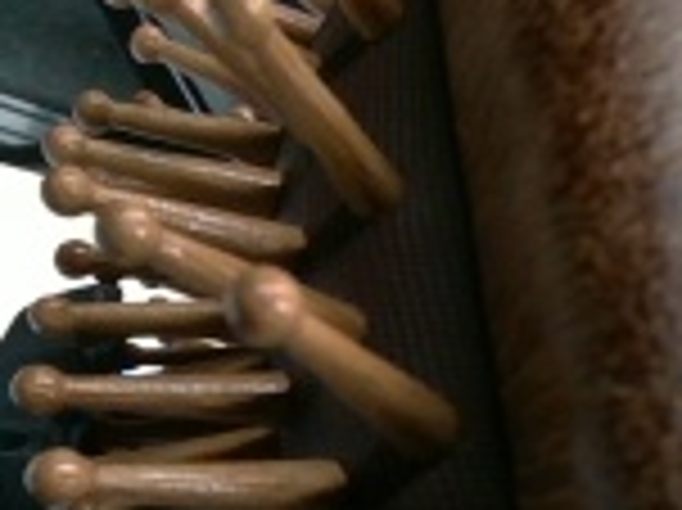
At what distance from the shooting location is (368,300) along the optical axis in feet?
0.264

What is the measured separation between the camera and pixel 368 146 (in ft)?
0.268

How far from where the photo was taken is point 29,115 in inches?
54.12

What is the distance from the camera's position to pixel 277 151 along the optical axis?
10.0cm

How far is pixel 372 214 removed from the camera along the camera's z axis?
0.081m
